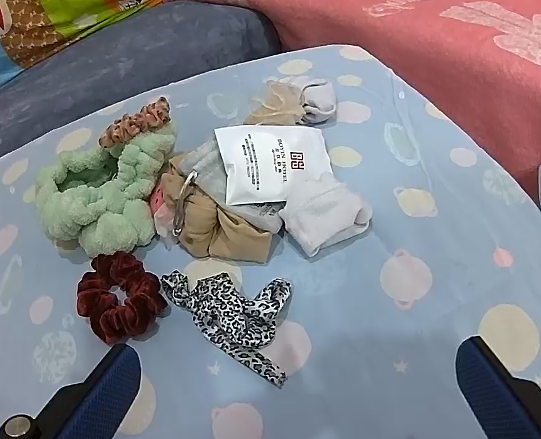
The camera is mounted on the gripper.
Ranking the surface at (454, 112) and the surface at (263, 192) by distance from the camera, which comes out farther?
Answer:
The more distant is the surface at (454, 112).
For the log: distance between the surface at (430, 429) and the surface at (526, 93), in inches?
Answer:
That's roughly 17.0 in.
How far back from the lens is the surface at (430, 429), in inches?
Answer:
8.1 in from the camera.
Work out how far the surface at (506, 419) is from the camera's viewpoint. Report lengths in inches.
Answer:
Somewhere near 2.8 in.
